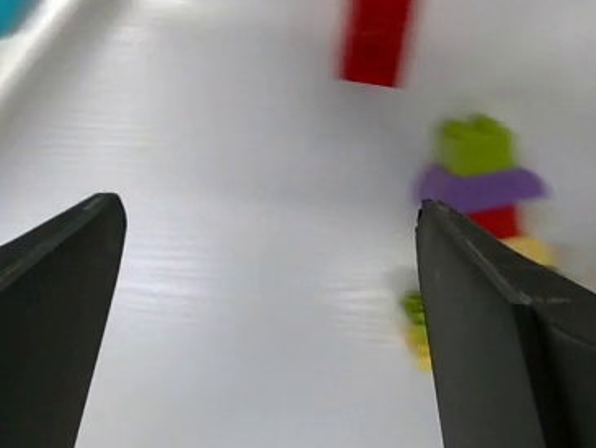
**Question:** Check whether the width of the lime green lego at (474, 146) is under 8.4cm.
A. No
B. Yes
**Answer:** B

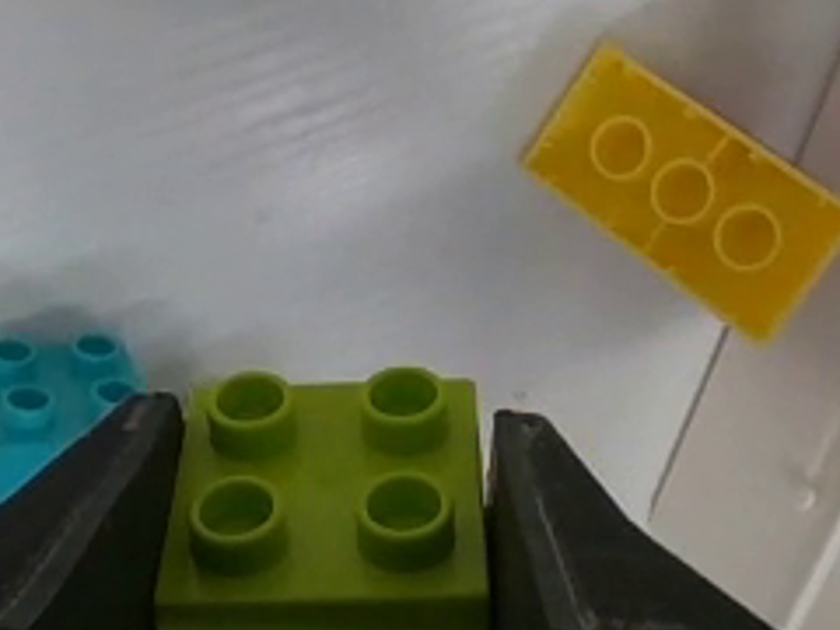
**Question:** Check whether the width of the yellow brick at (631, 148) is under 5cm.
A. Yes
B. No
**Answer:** A

